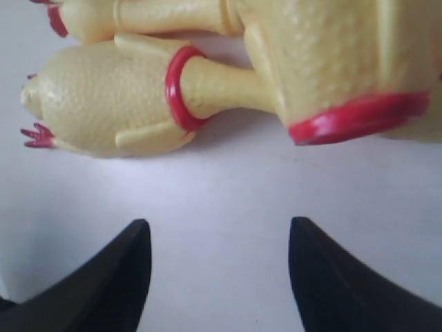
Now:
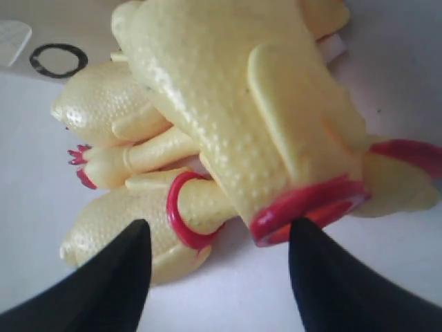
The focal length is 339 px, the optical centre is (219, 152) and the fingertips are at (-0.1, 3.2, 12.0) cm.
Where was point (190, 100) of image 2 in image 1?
out of view
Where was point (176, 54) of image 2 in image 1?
out of view
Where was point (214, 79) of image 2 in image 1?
out of view
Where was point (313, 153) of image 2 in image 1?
[413, 58]
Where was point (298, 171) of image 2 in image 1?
[391, 74]
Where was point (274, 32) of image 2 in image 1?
out of view
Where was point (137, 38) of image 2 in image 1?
out of view
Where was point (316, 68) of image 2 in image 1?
out of view
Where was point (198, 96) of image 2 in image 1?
out of view
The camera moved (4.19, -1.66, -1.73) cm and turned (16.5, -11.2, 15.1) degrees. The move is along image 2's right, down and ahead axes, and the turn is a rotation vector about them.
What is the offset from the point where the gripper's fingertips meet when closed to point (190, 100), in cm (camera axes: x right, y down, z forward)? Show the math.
Same point in image 1: out of view, so can't triangulate
Depth by eye ≈ 13.1 cm
Right of the camera = (x − centre x) × depth ÷ focal length = (190 − 219) × 13.1 ÷ 339 = -1.1 cm
Down from the camera = (y − centre y) × depth ÷ focal length = (100 − 152) × 13.1 ÷ 339 = -2.0 cm
From the fingertips = (right, down, depth) − fingertips = (-1.1, -2.0, 13.1) − (-0.1, 3.2, 12.0) = (-1.0, -5.2, 1.1) cm
Between the fingers? no
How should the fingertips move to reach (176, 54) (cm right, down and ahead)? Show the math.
Same point in image 1: out of view, so can't triangulate
Depth by eye ≈ 13.1 cm
Right of the camera = (x − centre x) × depth ÷ focal length = (176 − 219) × 13.1 ÷ 339 = -1.7 cm
Down from the camera = (y − centre y) × depth ÷ focal length = (54 − 152) × 13.1 ÷ 339 = -3.8 cm
From the fingertips = (right, down, depth) − fingertips = (-1.7, -3.8, 13.1) − (-0.1, 3.2, 12.0) = (-1.6, -7.0, 1.1) cm
Between the fingers? no
